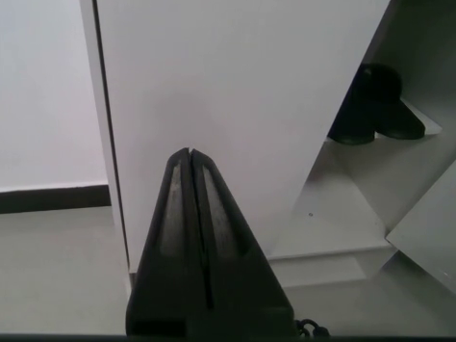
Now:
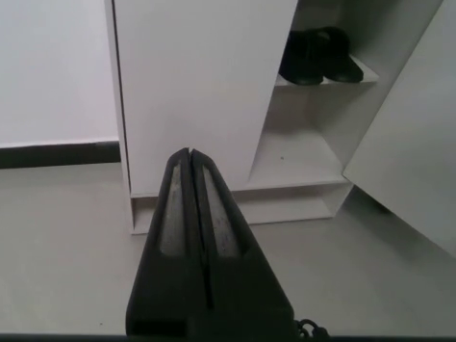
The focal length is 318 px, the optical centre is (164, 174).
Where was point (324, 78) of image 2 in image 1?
[375, 134]
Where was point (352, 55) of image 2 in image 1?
[404, 98]
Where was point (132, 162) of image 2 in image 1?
[127, 242]
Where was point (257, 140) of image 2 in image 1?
[287, 212]
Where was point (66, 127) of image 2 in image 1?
[53, 171]
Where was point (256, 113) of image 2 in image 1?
[289, 185]
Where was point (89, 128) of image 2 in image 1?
[80, 171]
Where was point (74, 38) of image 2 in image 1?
[58, 73]
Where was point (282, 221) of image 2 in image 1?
[308, 287]
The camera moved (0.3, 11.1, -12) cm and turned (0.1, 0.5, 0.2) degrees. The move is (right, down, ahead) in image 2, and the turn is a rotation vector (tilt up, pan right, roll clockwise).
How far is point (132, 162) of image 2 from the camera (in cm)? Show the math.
In image 1: (127, 242)
Lens distortion: small
With the camera's turn undone = (127, 242) rotated by (-0.1, -0.5, -0.2) degrees = (124, 243)
Disparity in y = 243 - 162 = 81 px
Pixels from centre = 243 - 174 = 69 px
Depth = (focal length * move down - pixels from centre * move ahead) / disparity = (318 * 11.1 - 69 * (-12)) / 81 = (3529.8 - (-828)) / 81 = 4357.8 / 81 = 53.8 cm
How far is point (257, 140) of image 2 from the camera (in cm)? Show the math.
In image 1: (287, 212)
Lens distortion: small
With the camera's turn undone = (287, 212) rotated by (-0.1, -0.5, -0.2) degrees = (284, 212)
Disparity in y = 212 - 140 = 72 px
Pixels from centre = 212 - 174 = 38 px
Depth = (focal length * move down - pixels from centre * move ahead) / disparity = (318 * 11.1 - 38 * (-12)) / 72 = (3529.8 - (-456)) / 72 = 3985.8 / 72 = 55.4 cm
